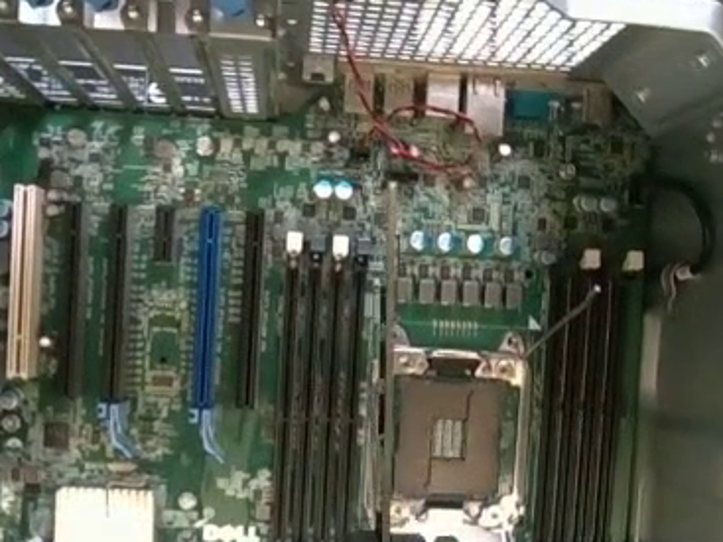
Report the depth value at the spot at (262, 213). Reply in plain English.
The picture puts the spot at (262, 213) at a depth of 0.356 metres.
Report the depth value at the spot at (184, 296). Reply in plain English.
The picture puts the spot at (184, 296) at a depth of 0.358 metres.
Report the depth value at the spot at (117, 152). Reply in plain English.
The picture puts the spot at (117, 152) at a depth of 0.359 metres.
Report the depth value at the spot at (186, 213). Reply in plain English.
The picture puts the spot at (186, 213) at a depth of 0.361 metres.
Report the depth value at the spot at (491, 412). Reply in plain English.
The picture puts the spot at (491, 412) at a depth of 0.372 metres.
